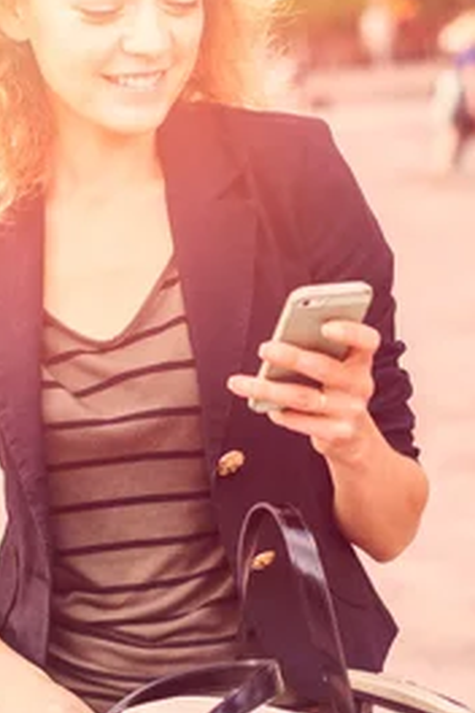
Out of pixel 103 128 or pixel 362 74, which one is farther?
pixel 362 74

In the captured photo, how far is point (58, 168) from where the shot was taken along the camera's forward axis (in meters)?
2.43

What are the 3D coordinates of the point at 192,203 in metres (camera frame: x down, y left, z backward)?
(-0.16, 0.05, -2.33)

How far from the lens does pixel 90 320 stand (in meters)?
2.33

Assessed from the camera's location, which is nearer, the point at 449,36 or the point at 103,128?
the point at 103,128

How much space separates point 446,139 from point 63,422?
2225cm

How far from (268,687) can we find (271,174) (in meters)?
0.58

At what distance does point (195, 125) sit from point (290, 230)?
0.16 m

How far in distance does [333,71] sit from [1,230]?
60.0 m

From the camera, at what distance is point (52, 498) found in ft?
7.65

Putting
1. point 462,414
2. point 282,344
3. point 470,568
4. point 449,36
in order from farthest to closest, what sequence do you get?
1. point 449,36
2. point 462,414
3. point 470,568
4. point 282,344

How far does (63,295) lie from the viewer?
236 cm

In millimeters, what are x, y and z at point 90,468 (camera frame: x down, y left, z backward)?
(115, 151, -2318)

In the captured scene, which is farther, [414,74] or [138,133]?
[414,74]

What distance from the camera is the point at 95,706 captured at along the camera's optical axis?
2339 millimetres

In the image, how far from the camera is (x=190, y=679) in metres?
2.11

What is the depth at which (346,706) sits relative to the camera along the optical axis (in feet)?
6.95

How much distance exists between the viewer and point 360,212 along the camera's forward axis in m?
2.35

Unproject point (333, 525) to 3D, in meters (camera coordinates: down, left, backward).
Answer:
(0.18, -0.10, -2.37)

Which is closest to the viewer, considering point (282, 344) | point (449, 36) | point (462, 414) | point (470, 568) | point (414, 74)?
point (282, 344)

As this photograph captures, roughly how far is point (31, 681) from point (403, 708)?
0.37 m

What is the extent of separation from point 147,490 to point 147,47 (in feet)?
1.48

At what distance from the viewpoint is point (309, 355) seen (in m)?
2.03
